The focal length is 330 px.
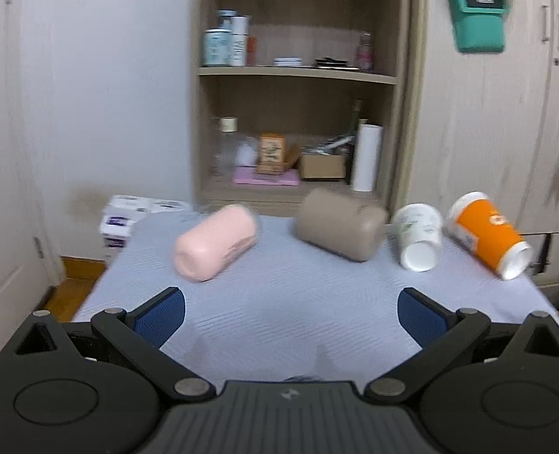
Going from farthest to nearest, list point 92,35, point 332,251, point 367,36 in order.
point 92,35, point 367,36, point 332,251

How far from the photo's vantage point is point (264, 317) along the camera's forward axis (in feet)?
1.105

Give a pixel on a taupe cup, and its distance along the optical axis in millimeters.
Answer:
[342, 222], 414 millimeters

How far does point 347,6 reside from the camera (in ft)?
2.703

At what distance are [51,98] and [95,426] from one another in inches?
55.01

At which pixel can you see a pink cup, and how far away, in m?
(215, 242), 0.373 m

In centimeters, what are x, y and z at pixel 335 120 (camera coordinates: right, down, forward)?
(17.2, -33.1, 99.2)

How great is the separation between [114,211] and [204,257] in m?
0.733

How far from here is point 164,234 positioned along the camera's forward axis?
18.63 inches

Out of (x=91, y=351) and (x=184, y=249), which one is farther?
(x=184, y=249)

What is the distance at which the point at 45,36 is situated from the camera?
88.4cm

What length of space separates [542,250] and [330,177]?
0.737m

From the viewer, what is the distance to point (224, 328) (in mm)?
320

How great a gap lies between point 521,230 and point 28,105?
1.816m

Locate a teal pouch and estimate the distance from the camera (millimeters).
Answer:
(479, 13), 501 millimeters

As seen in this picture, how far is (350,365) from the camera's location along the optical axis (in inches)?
11.11

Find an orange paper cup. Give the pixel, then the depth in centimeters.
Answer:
(486, 234), 41.5 centimeters

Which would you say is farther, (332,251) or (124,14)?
(124,14)

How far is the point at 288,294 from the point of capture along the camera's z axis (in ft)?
1.223

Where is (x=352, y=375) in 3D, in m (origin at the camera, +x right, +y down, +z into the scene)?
(0.064, 0.133, 0.271)

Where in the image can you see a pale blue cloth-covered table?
(292, 307)

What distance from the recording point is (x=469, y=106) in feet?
2.087
